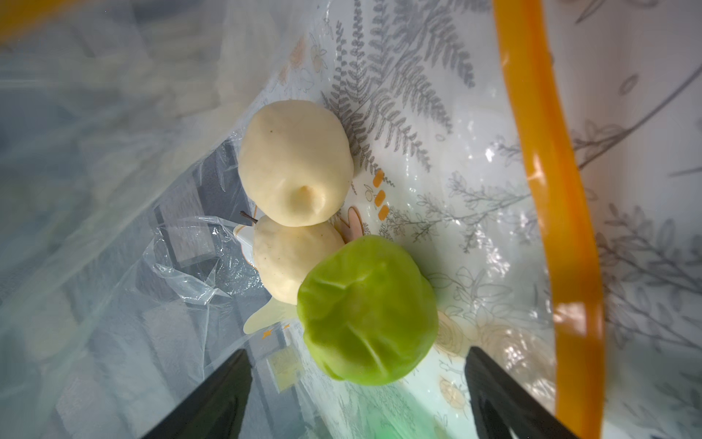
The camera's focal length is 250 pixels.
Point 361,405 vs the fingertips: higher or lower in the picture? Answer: lower
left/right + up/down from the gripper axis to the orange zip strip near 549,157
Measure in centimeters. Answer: 6.0 centimeters right, 7.0 centimeters up
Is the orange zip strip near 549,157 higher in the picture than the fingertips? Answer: yes
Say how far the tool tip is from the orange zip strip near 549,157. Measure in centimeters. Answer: 9.4 centimeters
